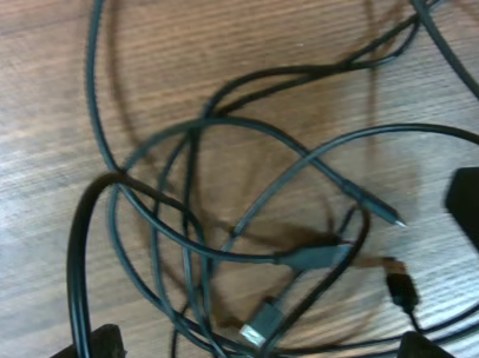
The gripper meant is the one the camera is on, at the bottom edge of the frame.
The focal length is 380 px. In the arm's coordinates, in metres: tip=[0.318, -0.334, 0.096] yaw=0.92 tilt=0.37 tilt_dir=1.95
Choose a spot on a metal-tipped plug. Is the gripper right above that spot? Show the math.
Metal-tipped plug: at (263, 324)
Where the gripper would land: (225, 253)
Error right in the image ≈ 0.021 m
Error up in the image ≈ -0.042 m
Image right, in the arm's axes = (cos(yaw), sin(yaw)) = (cos(0.92), sin(0.92)) = (0.606, 0.796)
Image up, in the arm's axes = (-sin(yaw), cos(yaw)) = (-0.796, 0.606)
Move = error right * image right + error up * image up = 0.021 * (0.606, 0.796) + (-0.042) * (-0.796, 0.606) = (0.046, -0.009) m
Goal = tip + move = (0.318, -0.334) + (0.046, -0.009) = (0.364, -0.343) m
Distance to move = sqrt(0.046^2 + (-0.009)^2) = 0.047 m
Lined up (within 0.02 m)? 0.047 >= 0.02, so no
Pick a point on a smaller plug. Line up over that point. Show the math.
Smaller plug: at (398, 286)
Where the gripper would land: (225, 253)
Error right in the image ≈ 0.098 m
Error up in the image ≈ -0.025 m
Image right, in the arm's axes = (cos(yaw), sin(yaw)) = (cos(0.92), sin(0.92)) = (0.606, 0.796)
Image up, in the arm's axes = (-sin(yaw), cos(yaw)) = (-0.796, 0.606)
Move = error right * image right + error up * image up = 0.098 * (0.606, 0.796) + (-0.025) * (-0.796, 0.606) = (0.079, 0.063) m
Goal = tip + move = (0.318, -0.334) + (0.079, 0.063) = (0.397, -0.271) m
Distance to move = sqrt(0.079^2 + 0.063^2) = 0.101 m
Lined up already (within 0.02 m)? 0.101 >= 0.02, so no
